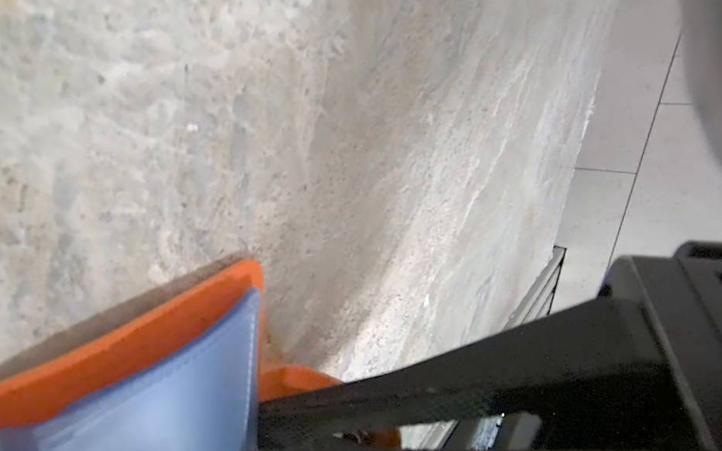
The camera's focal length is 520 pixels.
Q1. What is the true 3D distance from the spot at pixel (282, 43) to the spot at pixel (199, 12)?
[A] 2.6 cm
[B] 0.9 cm
[C] 1.6 cm
[D] 4.3 cm
A1. A

Q2. How far is the spot at pixel (309, 417) away from the spot at pixel (136, 208)?
[A] 2.9 cm
[B] 6.2 cm
[C] 13.2 cm
[D] 28.2 cm
A2. B

Q3. What's the depth of the spot at pixel (81, 399) in this frame?
[A] 4.7 cm
[B] 7.0 cm
A3. B

Q4. Is the spot at pixel (282, 43) more in the foreground than the spot at pixel (84, 429)?
[A] No
[B] Yes
A4. A

Q5. Along the viewing direction, how far away is the spot at pixel (309, 417)?
[A] 17.7 cm
[B] 11.7 cm
A5. B

Q6. From where the camera sits, does the spot at pixel (548, 413) lie nearer than the spot at pixel (199, 12)?
[A] Yes
[B] No
A6. B

Q7. Quick check: how far is the spot at pixel (548, 413) from the spot at pixel (81, 399)?
[A] 4.2 cm
[B] 9.0 cm
A7. B

